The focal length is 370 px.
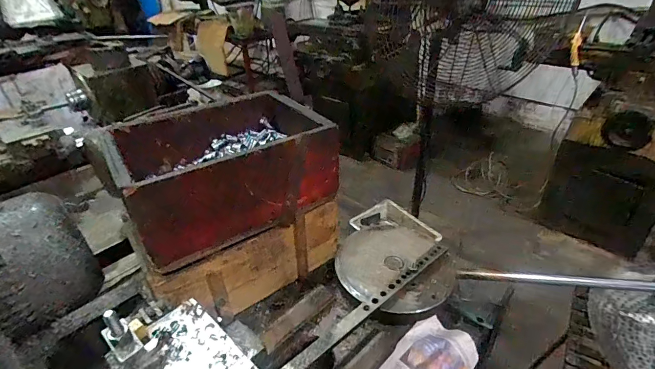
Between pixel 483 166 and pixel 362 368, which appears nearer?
pixel 362 368

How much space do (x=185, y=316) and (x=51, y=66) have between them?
2.536 meters

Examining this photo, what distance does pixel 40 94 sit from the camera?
7.430ft

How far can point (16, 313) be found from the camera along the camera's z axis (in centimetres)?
48.9

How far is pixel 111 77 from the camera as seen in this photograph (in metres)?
1.087

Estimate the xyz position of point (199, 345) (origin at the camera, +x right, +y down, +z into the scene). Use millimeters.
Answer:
(-150, 188, 431)

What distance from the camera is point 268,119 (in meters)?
0.799

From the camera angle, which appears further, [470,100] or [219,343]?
[470,100]

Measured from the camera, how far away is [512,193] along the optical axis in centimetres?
230.6

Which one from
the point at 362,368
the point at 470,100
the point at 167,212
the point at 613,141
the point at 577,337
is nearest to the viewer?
the point at 362,368

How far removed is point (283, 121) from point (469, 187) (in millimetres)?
1860

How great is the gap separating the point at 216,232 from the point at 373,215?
0.422m

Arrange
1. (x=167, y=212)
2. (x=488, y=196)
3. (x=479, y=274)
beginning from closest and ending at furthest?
(x=167, y=212), (x=479, y=274), (x=488, y=196)

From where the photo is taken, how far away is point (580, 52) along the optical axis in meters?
1.630

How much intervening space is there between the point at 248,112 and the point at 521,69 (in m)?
1.858

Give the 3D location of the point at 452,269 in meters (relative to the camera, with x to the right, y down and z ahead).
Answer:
(0.206, 0.139, 0.605)

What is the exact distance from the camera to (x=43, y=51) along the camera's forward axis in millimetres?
2225

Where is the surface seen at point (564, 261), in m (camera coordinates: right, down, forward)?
(1.165, 0.376, 1.811)

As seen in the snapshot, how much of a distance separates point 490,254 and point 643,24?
1.192 meters

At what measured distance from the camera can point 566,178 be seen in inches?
71.61

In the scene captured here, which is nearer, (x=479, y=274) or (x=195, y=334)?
(x=195, y=334)

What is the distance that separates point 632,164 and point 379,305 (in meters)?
1.781

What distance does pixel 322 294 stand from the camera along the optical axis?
0.585 meters
